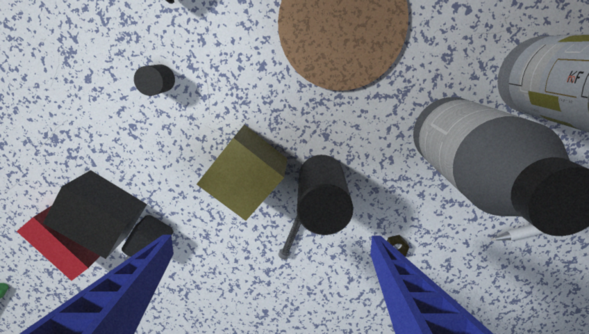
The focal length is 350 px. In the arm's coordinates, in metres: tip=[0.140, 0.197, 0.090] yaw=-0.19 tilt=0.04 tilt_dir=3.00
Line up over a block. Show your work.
Block: pixel (244, 173)
Where the gripper would land: (285, 168)
Offset right in the image ~ -0.023 m
Offset up in the image ~ 0.011 m
Image right, in the arm's axes = (cos(yaw), sin(yaw)) = (cos(-0.19), sin(-0.19)) = (0.982, -0.189)
Image up, in the arm's axes = (-sin(yaw), cos(yaw)) = (0.189, 0.982)
Move = offset right * image right + offset up * image up = -0.023 * (0.982, -0.189) + 0.011 * (0.189, 0.982) = (-0.021, 0.015) m
Target = tip + move = (0.140, 0.197) + (-0.021, 0.015) = (0.119, 0.212) m
Length of the move = sqrt((-0.021)**2 + 0.015**2) = 0.026 m
Lined up before moving (within 0.02 m)? 0.026 >= 0.02, so no
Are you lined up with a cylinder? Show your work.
Cylinder: pixel (323, 196)
Where the gripper would land: (285, 168)
Offset right in the image ~ 0.027 m
Offset up in the image ~ 0.005 m (measured parallel to the ground, though from here the point appears below the landing spot)
Image right, in the arm's axes = (cos(yaw), sin(yaw)) = (cos(-0.19), sin(-0.19)) = (0.982, -0.189)
Image up, in the arm's axes = (-sin(yaw), cos(yaw)) = (0.189, 0.982)
Move = offset right * image right + offset up * image up = 0.027 * (0.982, -0.189) + 0.005 * (0.189, 0.982) = (0.027, 0.000) m
Target = tip + move = (0.140, 0.197) + (0.027, 0.000) = (0.167, 0.197) m
Length of the move = sqrt(0.027**2 + 0.000**2) = 0.027 m
Lined up (within 0.02 m)? 0.027 >= 0.02, so no
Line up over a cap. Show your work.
Cap: pixel (153, 79)
Where the gripper would land: (285, 168)
Offset right in the image ~ -0.085 m
Offset up in the image ~ 0.069 m
Image right, in the arm's axes = (cos(yaw), sin(yaw)) = (cos(-0.19), sin(-0.19)) = (0.982, -0.189)
Image up, in the arm's axes = (-sin(yaw), cos(yaw)) = (0.189, 0.982)
Move = offset right * image right + offset up * image up = -0.085 * (0.982, -0.189) + 0.069 * (0.189, 0.982) = (-0.070, 0.084) m
Target = tip + move = (0.140, 0.197) + (-0.070, 0.084) = (0.070, 0.281) m
Length of the move = sqrt((-0.070)**2 + 0.084**2) = 0.109 m
Lined up before moving (within 0.02 m)? 0.109 >= 0.02, so no
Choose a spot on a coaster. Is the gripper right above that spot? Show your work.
Coaster: pixel (342, 39)
Where the gripper would land: (285, 168)
Offset right in the image ~ 0.039 m
Offset up in the image ~ 0.094 m
Image right, in the arm's axes = (cos(yaw), sin(yaw)) = (cos(-0.19), sin(-0.19)) = (0.982, -0.189)
Image up, in the arm's axes = (-sin(yaw), cos(yaw)) = (0.189, 0.982)
Move = offset right * image right + offset up * image up = 0.039 * (0.982, -0.189) + 0.094 * (0.189, 0.982) = (0.056, 0.085) m
Target = tip + move = (0.140, 0.197) + (0.056, 0.085) = (0.196, 0.282) m
Length of the move = sqrt(0.056**2 + 0.085**2) = 0.102 m
Lined up (within 0.02 m)? 0.102 >= 0.02, so no
